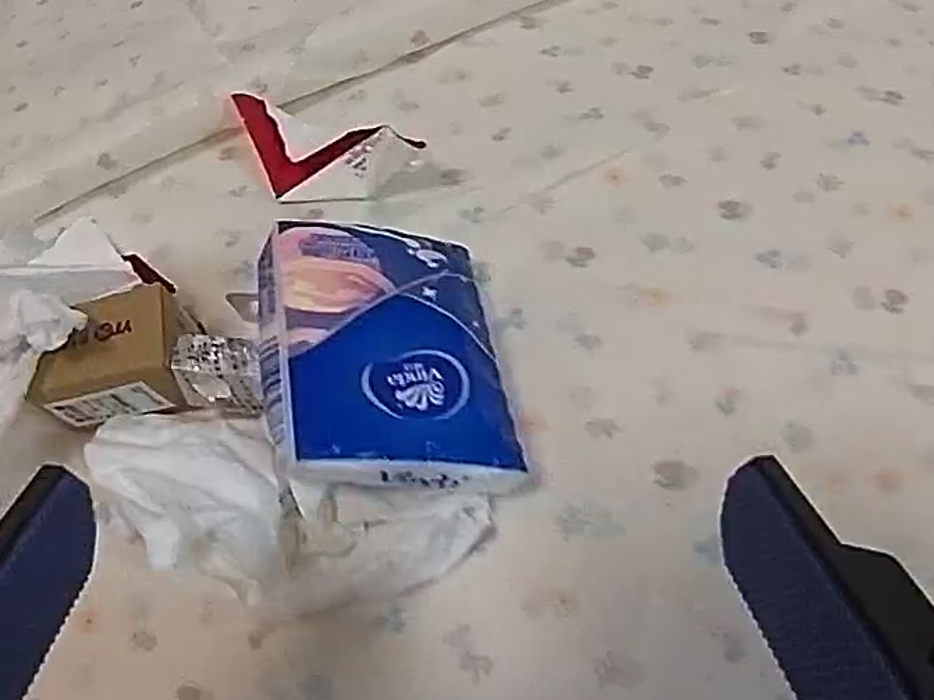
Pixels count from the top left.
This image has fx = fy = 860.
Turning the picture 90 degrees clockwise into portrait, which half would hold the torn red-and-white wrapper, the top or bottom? Top
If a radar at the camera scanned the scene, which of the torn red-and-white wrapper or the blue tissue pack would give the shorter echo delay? The blue tissue pack
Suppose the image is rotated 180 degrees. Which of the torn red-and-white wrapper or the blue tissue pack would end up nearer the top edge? The blue tissue pack
